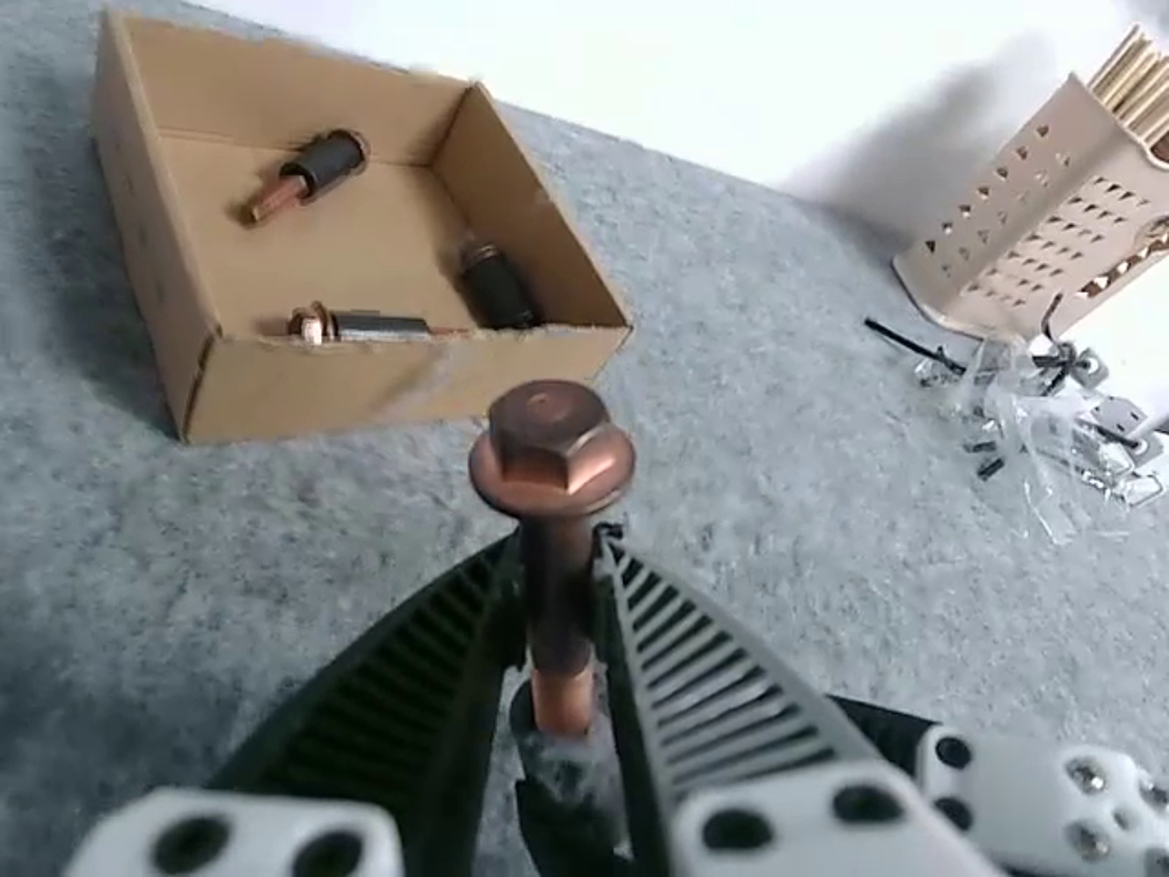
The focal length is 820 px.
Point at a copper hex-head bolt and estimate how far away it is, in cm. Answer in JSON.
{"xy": [550, 481], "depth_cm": 9.9}
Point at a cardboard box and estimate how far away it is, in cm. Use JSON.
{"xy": [375, 388], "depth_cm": 26.0}
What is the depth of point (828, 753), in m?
0.08
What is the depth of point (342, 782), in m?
0.08
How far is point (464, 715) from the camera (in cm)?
9.2
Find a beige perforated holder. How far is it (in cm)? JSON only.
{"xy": [1049, 220], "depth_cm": 52.5}
